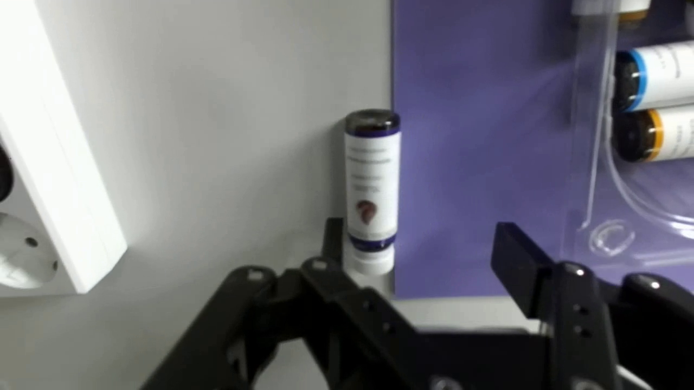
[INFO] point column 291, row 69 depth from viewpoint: 0.175 meters.
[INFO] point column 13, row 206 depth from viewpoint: 0.162 meters.
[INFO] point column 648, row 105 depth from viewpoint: 0.151 meters.
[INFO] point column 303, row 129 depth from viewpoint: 0.187 meters.
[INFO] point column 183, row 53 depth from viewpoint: 0.173 meters.
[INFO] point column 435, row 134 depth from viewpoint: 0.186 meters.
